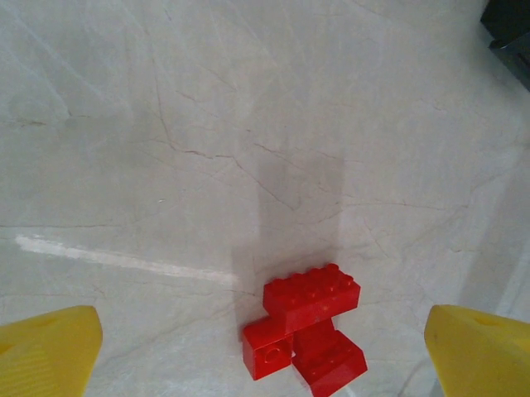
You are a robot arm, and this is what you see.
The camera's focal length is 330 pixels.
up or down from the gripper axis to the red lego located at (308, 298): down
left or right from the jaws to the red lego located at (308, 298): right
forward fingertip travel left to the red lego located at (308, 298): 10.0 cm
